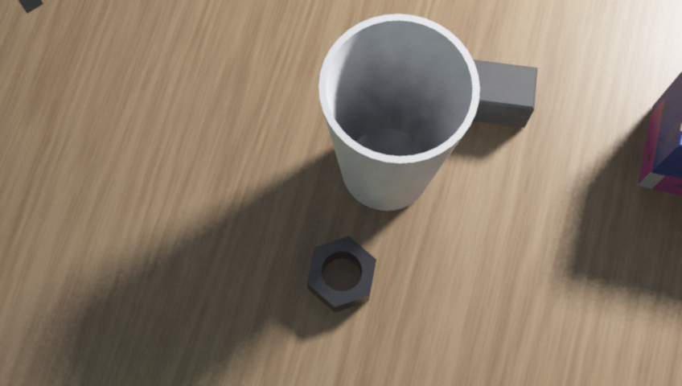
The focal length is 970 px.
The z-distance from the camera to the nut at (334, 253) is 49 centimeters.
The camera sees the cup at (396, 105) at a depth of 50 centimeters.
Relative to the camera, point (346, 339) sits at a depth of 49 centimeters.
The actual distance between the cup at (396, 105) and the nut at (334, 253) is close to 8 centimeters.
